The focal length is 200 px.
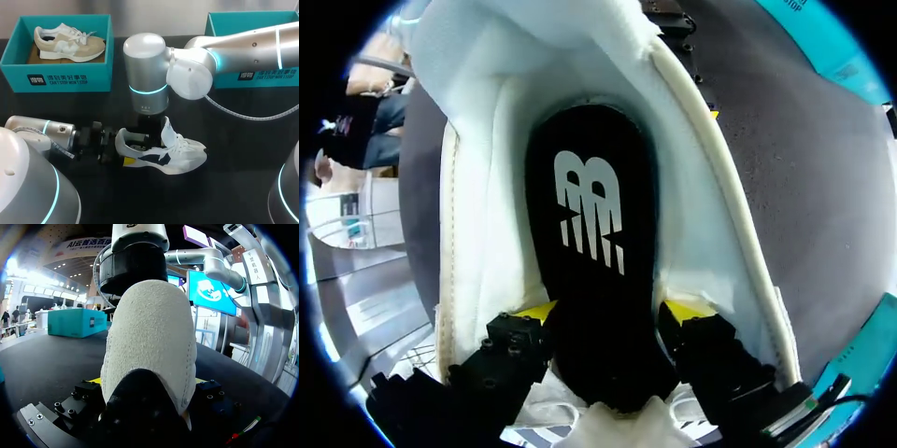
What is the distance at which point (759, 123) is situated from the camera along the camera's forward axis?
99 millimetres

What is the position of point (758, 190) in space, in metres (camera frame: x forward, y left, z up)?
(0.107, -0.102, 0.027)

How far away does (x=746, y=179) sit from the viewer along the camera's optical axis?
0.108 meters

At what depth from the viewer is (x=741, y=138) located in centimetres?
10.5

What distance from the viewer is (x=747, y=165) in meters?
0.107

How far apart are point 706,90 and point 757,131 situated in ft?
0.159

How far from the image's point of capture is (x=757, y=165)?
0.105m

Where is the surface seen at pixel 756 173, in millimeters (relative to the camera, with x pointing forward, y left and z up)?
(106, -101, 39)

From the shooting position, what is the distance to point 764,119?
9.8 cm

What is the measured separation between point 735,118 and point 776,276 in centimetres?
12.4

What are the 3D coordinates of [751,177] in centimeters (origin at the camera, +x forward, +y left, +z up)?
(10.7, -9.7, 3.6)

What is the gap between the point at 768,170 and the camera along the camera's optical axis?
10.4cm

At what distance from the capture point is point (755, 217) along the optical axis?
110 mm

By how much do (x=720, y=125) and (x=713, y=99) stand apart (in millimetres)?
22

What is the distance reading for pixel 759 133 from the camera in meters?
0.101
